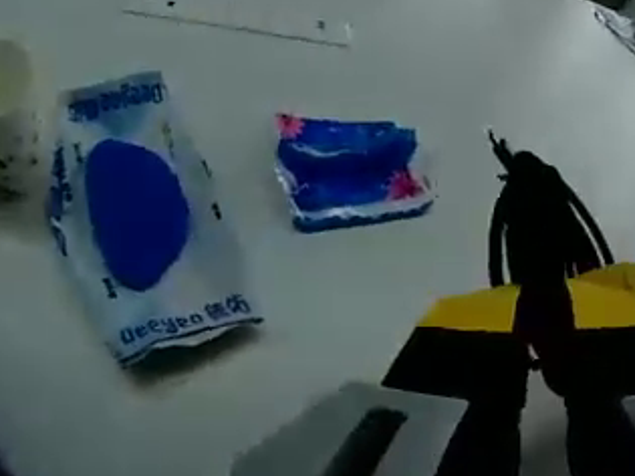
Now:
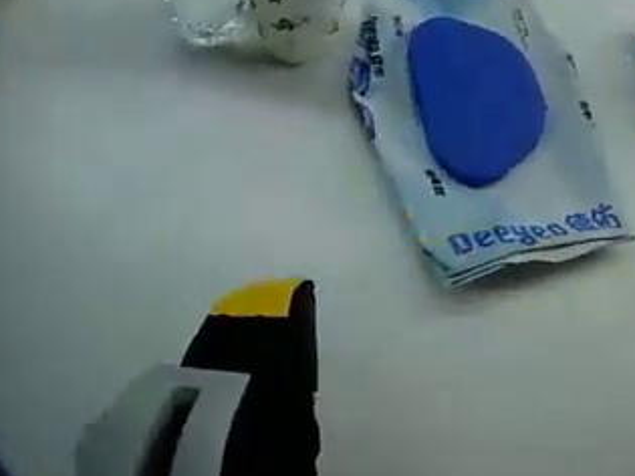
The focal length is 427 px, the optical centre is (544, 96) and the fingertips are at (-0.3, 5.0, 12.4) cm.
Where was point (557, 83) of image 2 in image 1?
[196, 189]
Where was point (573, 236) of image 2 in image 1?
[208, 323]
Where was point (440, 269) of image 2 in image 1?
[115, 356]
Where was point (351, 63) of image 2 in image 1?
[50, 191]
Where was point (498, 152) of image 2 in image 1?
[152, 257]
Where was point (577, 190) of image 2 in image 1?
[211, 284]
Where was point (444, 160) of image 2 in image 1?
[113, 269]
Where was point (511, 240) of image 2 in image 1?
[159, 330]
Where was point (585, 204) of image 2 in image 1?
[220, 295]
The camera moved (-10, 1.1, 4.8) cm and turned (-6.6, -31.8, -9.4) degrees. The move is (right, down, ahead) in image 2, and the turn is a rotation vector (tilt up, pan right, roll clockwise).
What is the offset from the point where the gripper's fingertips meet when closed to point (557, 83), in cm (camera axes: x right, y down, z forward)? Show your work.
In image 1: (196, 189)
Lens distortion: too large to triangulate
Depth by eye ≈ 25.8 cm
Right of the camera = (x - centre x) × depth / focal length = (557 - 544) × 25.8 / 427 = 0.8 cm
Down from the camera = (y - centre y) × depth / focal length = (83 - 96) × 25.8 / 427 = -0.8 cm
From the fingertips = (right, down, depth) - fingertips = (0.8, -0.8, 25.8) - (-0.3, 5.0, 12.4) = (1.1, -5.8, 13.4) cm
Is that point where the fingertips would close? no
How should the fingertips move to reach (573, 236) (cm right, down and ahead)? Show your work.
In image 1: (208, 323)
Lens distortion: too large to triangulate
Depth by eye ≈ 19.1 cm
Right of the camera ≈ 1.3 cm
Down from the camera ≈ 6.5 cm
From the fingertips = (right, down, depth) - fingertips = (1.3, 6.5, 19.1) - (-0.3, 5.0, 12.4) = (1.6, 1.5, 6.7) cm
Is that point where the fingertips would close? no
